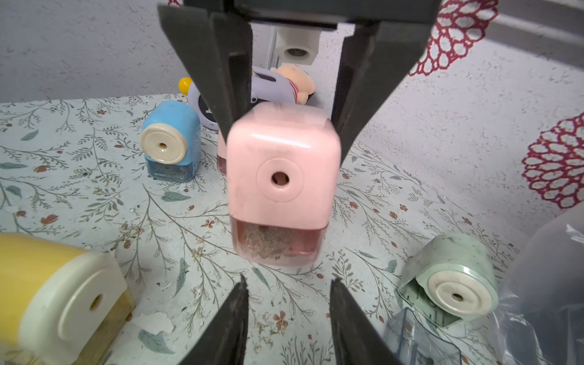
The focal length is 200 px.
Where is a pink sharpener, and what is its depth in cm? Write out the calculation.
Position in the image: (283, 141)
Edge pixels: (227, 180), (335, 188)
Size in the image = sqrt((335 - 227)^2 + (188 - 180)^2) = 108 px
Real size: about 5.0 cm
Depth = focal length * real size / size in the image = 200 * 5.0 / 108 = 9.3 cm
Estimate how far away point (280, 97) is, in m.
0.37
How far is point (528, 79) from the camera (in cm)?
36.5
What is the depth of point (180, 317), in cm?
17.8
